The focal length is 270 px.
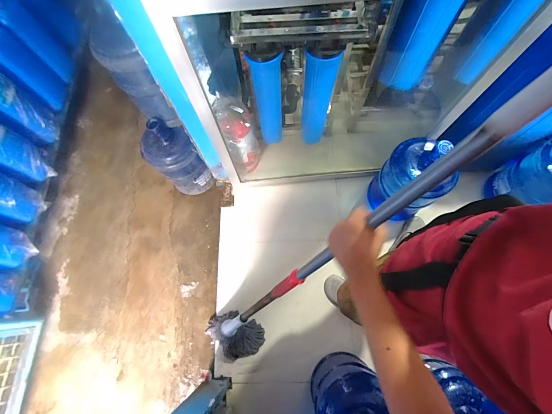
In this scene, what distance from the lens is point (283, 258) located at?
1.271 metres

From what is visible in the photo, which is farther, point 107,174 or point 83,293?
point 107,174

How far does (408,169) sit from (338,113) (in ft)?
2.122

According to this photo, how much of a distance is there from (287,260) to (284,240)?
0.095 meters

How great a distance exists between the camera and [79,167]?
1476mm

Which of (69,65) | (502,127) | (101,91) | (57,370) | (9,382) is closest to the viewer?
(502,127)

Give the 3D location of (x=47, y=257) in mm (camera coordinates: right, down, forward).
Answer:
(-1135, 255, 1346)

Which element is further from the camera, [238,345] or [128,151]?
[128,151]

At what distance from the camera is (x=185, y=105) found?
0.833 m

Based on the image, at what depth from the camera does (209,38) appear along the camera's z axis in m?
1.323

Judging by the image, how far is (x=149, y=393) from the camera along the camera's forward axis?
1.150 metres

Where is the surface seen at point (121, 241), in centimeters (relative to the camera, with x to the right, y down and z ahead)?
(-76.6, 17.0, 133.9)

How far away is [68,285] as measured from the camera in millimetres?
1284

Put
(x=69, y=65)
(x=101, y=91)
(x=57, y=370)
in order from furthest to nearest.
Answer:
(x=101, y=91), (x=69, y=65), (x=57, y=370)

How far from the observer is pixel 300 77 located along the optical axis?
1356mm

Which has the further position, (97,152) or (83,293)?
(97,152)

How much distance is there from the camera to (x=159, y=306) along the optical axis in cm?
125.6

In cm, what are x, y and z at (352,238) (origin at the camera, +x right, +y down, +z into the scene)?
(11.8, 4.9, 41.9)

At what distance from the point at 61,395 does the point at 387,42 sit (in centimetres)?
194.3

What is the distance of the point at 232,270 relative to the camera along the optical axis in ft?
4.062

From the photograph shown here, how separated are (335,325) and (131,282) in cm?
96.4

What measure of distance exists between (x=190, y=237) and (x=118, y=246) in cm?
34.9

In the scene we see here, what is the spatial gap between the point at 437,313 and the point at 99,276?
4.691 ft
